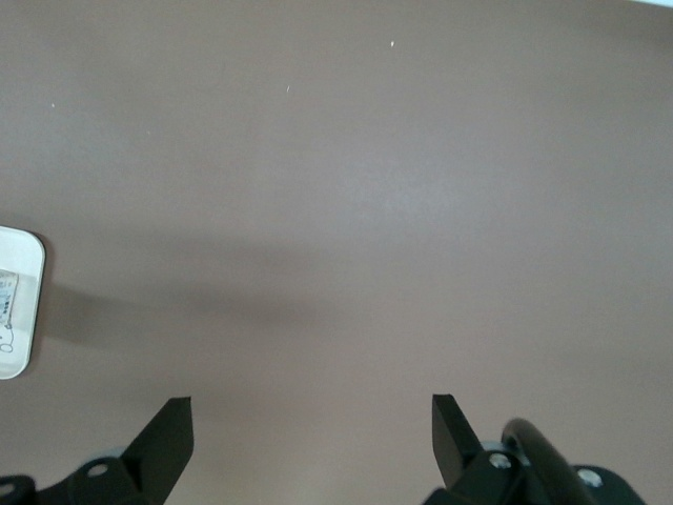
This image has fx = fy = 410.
> What is the direct line distance between the tray near (18, 305) and pixel (34, 467)?
Options: 25 centimeters | 47 centimeters
25 centimeters
> What distance is the tray near (18, 305) from the camera at?
Options: 58 centimeters | 27 centimeters
58 centimeters
> Where along the depth axis is pixel (519, 347), counting from the camera?
Options: 36 centimeters | 61 centimeters
61 centimeters
> distance from camera to pixel (116, 367)?
Options: 90 centimeters | 60 centimeters | 137 centimeters
60 centimeters
